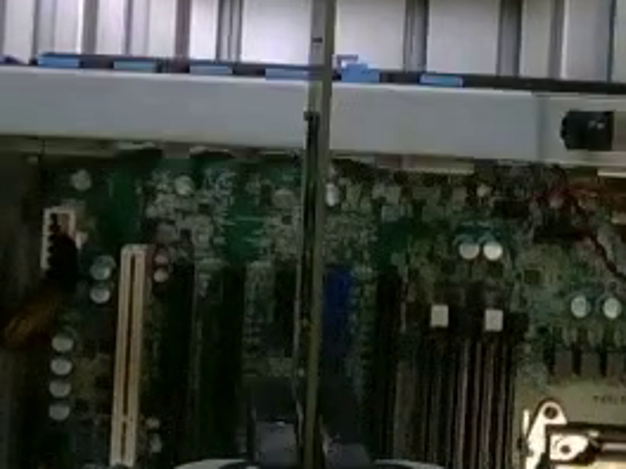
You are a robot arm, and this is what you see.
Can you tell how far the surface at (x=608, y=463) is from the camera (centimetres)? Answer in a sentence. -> The camera sees the surface at (x=608, y=463) at a depth of 39 cm.
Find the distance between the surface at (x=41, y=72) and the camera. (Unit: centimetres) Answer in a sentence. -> The photo places the surface at (x=41, y=72) at a depth of 22 cm.
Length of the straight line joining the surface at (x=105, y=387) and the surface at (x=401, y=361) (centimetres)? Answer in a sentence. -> A string stretched from the surface at (x=105, y=387) to the surface at (x=401, y=361) would measure 12 cm.
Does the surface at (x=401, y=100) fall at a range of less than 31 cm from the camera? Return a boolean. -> true
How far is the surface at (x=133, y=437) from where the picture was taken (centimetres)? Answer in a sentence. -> The surface at (x=133, y=437) sits 37 cm from the camera.
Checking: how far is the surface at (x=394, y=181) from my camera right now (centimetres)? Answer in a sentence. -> Relative to the camera, the surface at (x=394, y=181) sits at a depth of 38 cm.
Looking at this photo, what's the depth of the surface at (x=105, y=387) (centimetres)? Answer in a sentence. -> The surface at (x=105, y=387) lies at roughly 38 cm from the camera.
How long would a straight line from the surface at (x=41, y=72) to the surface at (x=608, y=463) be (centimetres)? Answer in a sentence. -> Going straight from the surface at (x=41, y=72) to the surface at (x=608, y=463) covers 28 cm.
